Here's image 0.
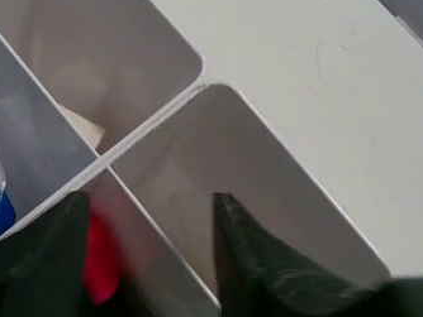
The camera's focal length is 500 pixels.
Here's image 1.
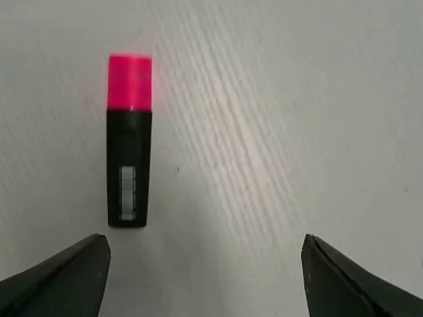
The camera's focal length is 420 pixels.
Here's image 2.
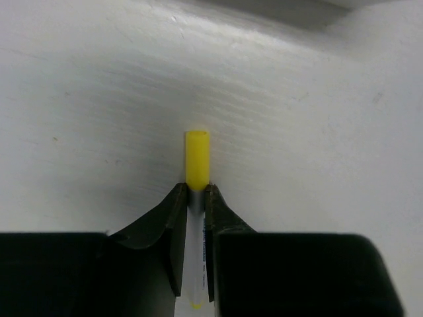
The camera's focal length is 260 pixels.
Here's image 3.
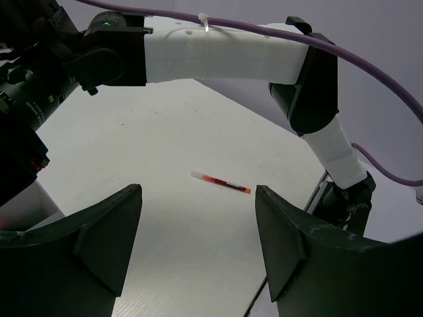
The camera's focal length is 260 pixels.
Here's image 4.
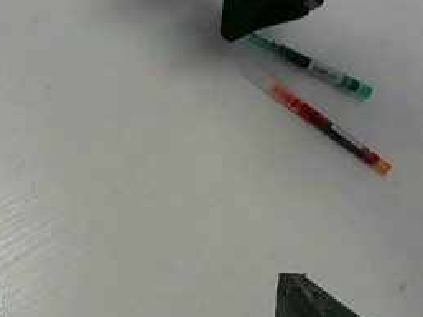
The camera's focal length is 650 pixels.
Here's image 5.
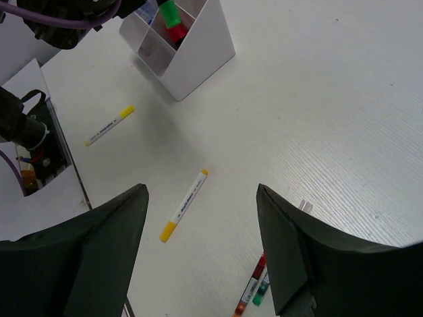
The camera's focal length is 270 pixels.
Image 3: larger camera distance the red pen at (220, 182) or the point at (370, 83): point at (370, 83)
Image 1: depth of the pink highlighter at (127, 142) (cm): 26
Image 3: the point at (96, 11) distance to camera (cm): 71
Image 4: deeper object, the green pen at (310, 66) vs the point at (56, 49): green pen at (310, 66)
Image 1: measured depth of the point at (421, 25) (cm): 29
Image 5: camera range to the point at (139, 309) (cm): 37
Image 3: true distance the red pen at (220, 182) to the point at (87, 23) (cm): 57
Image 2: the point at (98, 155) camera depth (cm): 14
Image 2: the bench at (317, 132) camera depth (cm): 14
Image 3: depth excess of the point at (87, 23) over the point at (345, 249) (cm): 66
